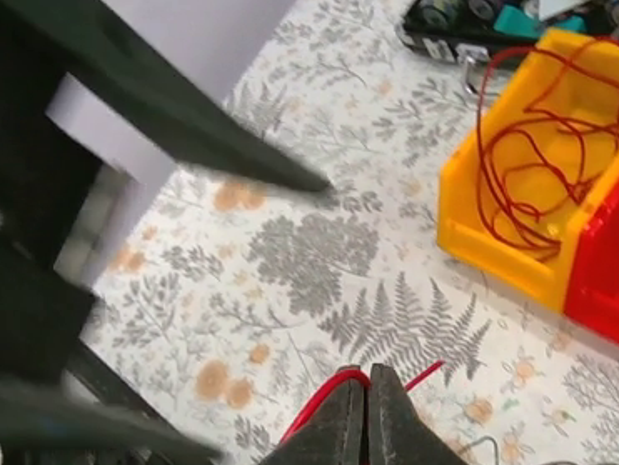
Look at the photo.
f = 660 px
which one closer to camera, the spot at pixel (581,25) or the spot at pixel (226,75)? The spot at pixel (581,25).
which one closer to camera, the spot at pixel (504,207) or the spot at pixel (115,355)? The spot at pixel (504,207).
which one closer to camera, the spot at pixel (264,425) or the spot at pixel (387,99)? The spot at pixel (264,425).
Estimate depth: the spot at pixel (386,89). 686 mm.
